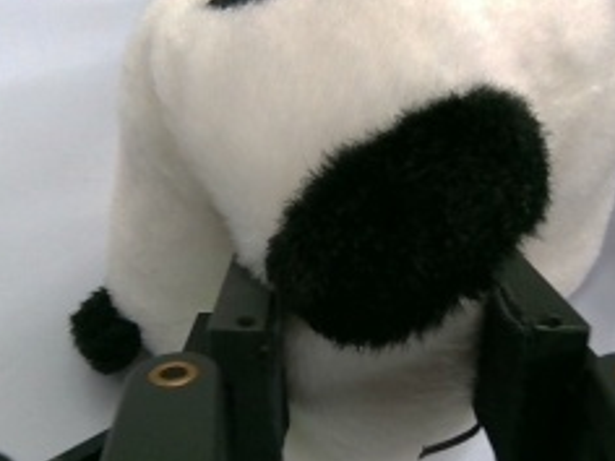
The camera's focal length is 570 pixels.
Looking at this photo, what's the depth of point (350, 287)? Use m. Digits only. 0.098
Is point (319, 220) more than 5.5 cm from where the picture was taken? yes
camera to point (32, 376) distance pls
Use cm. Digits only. 15.3
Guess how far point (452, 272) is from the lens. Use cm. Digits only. 7.8
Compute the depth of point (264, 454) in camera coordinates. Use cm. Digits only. 8.1
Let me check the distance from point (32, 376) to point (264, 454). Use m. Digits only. 0.100
